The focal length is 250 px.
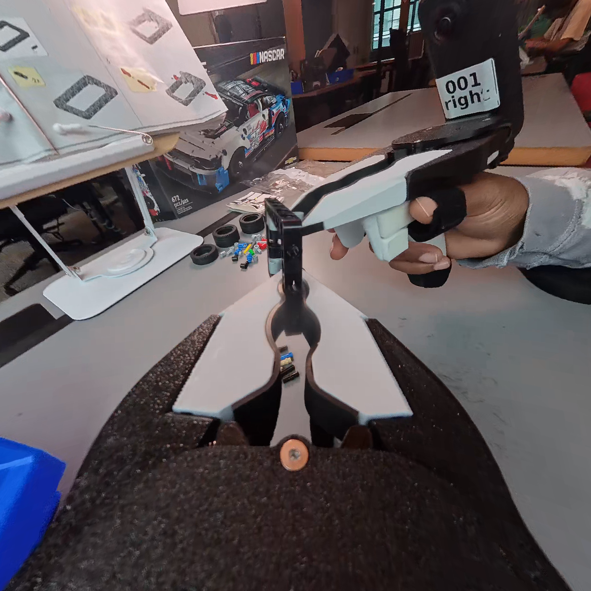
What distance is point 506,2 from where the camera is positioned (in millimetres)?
136

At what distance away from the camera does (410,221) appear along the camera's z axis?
0.548ft

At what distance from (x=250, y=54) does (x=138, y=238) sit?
0.439 meters

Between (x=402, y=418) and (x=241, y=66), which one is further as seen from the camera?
(x=241, y=66)

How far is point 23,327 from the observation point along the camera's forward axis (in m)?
0.339

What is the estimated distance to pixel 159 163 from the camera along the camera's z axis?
48.4 cm

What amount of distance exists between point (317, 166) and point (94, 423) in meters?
0.655

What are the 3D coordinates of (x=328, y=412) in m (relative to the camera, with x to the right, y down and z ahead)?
(0.009, 0.033, 0.071)

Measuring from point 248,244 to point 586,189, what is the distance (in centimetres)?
36.9

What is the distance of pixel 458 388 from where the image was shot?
19.8 centimetres

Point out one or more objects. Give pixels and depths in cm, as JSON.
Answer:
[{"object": "white stand", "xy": [128, 265], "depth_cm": 40.3}, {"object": "model-car box", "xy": [243, 128], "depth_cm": 56.0}, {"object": "open instruction booklet", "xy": [96, 80], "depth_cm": 30.8}, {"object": "grey table", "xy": [448, 367], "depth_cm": 21.1}]

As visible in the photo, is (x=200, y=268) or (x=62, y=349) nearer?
(x=62, y=349)

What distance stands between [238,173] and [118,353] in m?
0.487

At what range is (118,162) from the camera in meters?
0.330

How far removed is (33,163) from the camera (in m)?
0.274

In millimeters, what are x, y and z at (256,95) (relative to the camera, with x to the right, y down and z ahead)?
(-87, -442, 548)

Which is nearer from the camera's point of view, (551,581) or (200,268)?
(551,581)

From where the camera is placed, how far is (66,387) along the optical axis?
0.254 metres
